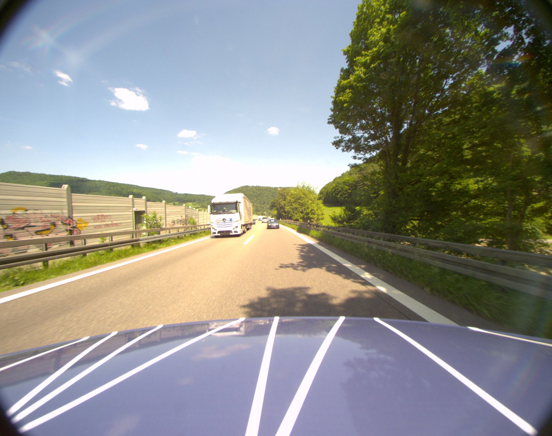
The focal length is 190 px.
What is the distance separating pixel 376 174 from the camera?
20.6 m

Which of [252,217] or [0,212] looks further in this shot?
[252,217]

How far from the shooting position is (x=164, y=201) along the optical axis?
16586 millimetres

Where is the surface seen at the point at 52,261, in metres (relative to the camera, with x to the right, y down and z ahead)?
(-7.28, 1.33, 6.28)

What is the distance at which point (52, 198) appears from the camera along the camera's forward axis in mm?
8103

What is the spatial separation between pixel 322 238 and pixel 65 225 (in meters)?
12.5

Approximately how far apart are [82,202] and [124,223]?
2.84 meters

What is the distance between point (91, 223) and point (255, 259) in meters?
8.87

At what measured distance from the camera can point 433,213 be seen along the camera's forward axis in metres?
15.6

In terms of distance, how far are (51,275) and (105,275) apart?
1.43 metres

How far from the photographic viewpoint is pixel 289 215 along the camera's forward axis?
5585 centimetres

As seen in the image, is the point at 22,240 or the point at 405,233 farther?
the point at 405,233

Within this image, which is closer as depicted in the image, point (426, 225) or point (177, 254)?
point (177, 254)

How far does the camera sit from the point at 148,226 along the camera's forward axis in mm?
14474

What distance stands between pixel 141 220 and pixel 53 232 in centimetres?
563

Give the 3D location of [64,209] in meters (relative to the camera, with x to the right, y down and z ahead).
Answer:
(-9.41, -0.45, 8.59)

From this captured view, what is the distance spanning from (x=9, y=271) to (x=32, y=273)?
943mm

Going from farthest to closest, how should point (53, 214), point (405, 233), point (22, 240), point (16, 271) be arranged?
point (405, 233) > point (53, 214) > point (22, 240) > point (16, 271)

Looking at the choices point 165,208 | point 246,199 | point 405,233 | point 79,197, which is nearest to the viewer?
point 79,197

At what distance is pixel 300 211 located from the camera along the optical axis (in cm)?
5428

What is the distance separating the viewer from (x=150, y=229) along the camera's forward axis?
42.3 feet

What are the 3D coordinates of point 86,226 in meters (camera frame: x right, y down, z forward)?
(-9.44, 0.29, 9.60)

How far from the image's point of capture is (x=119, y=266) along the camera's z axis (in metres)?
7.73
